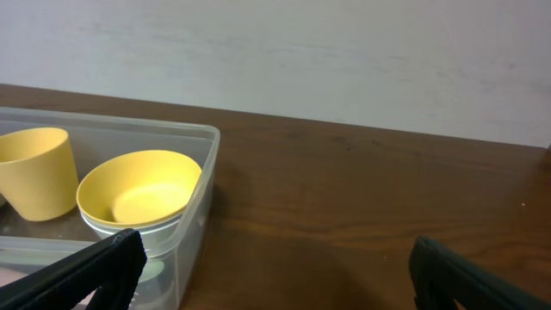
How much does the wrist need to advance for the fingertips to be even with the yellow bowls @ [137, 194], in centimeters? No need to be exact. Return JSON. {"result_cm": 21}
Sideways distance, fingertips to the yellow cup @ [35, 172], in centimeters? No need to be exact. Return JSON. Use signs: + is right. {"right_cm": -24}
What direction, left or right, puts the gripper in line with the yellow bowls @ [137, 194]? Return JSON. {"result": "left"}
How far must you still advance to be level with the yellow cup @ [35, 172], in centimeters? No need to be exact. Return JSON. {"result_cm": 17}
